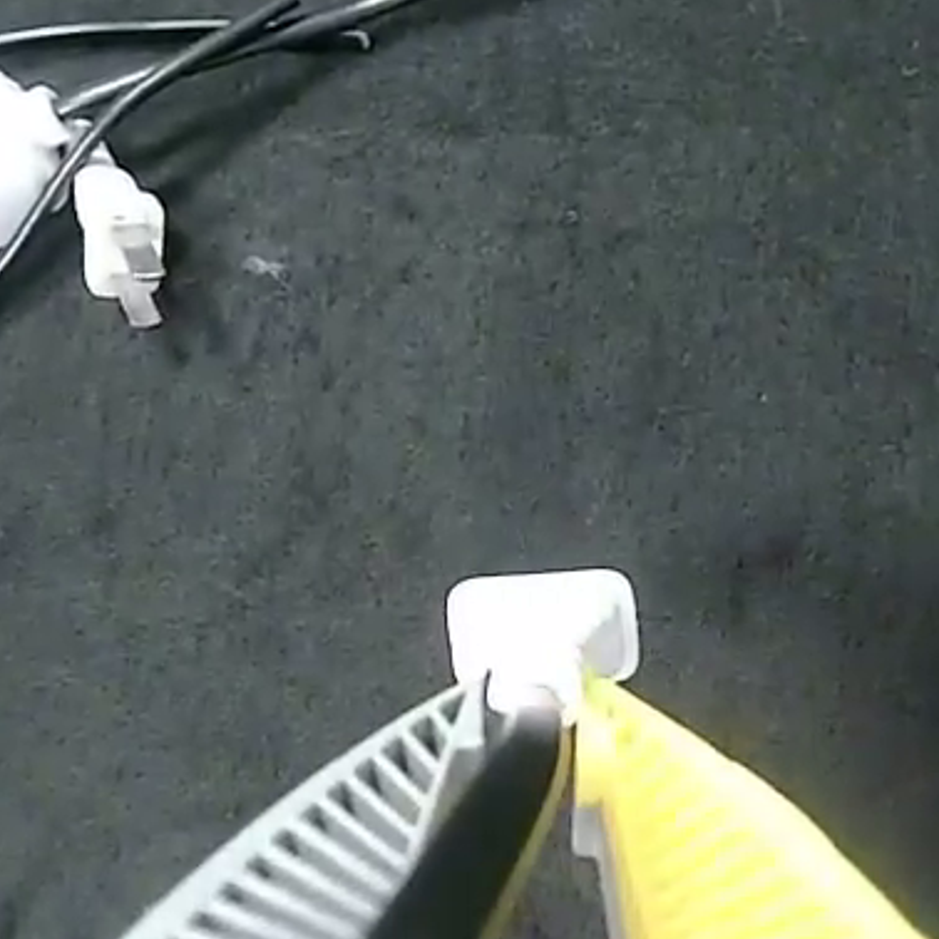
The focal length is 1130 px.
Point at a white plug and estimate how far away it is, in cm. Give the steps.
Pixel: (117, 214)
Edge pixels: (112, 161), (136, 325)
Size in the image = sqrt((136 - 112)^2 + (325 - 161)^2) = 166 px
Physical size: about 3.4 cm
Distance = focal length * physical size / size in the image = 1130 * 3.4 / 166 = 23.1 cm
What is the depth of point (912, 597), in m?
0.202
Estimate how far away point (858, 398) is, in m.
0.210
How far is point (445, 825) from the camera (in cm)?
10.1
